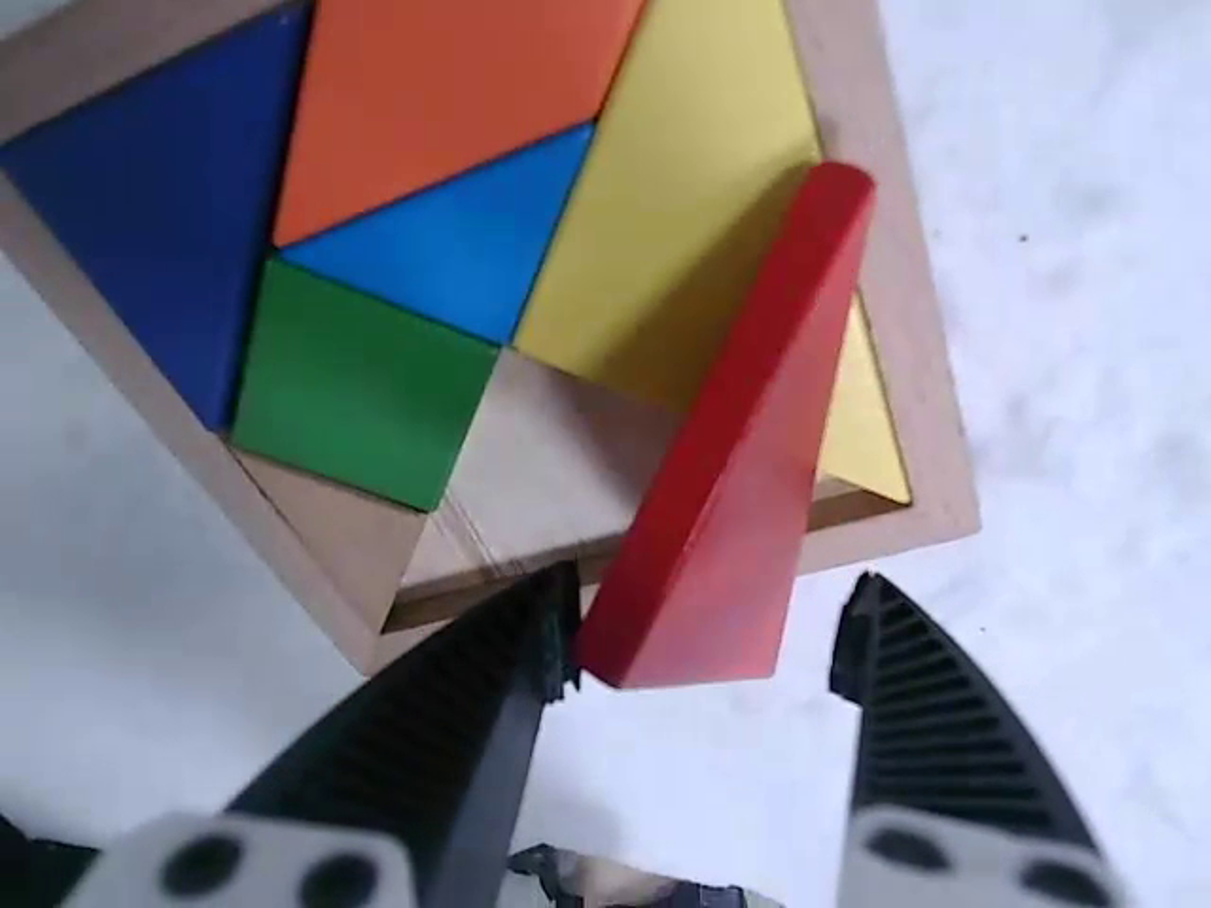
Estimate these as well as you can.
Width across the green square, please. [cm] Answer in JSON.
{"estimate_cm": 3.2}
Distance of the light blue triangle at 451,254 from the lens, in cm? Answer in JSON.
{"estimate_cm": 11.1}
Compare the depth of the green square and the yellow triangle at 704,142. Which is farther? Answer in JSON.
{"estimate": "green square"}
